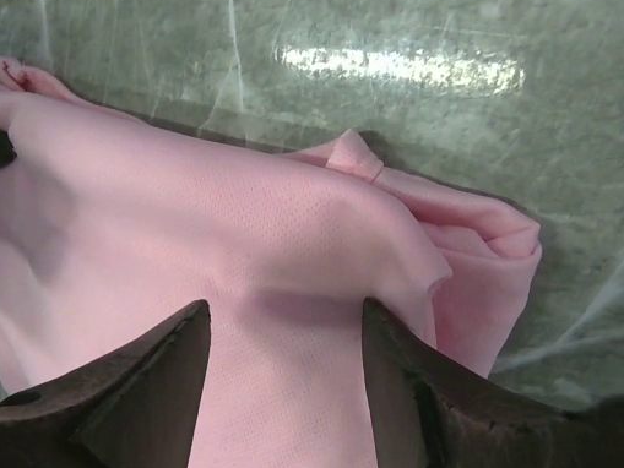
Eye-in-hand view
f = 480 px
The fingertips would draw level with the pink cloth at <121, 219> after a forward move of 5 centimetres.
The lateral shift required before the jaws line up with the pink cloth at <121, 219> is 6 centimetres to the left.
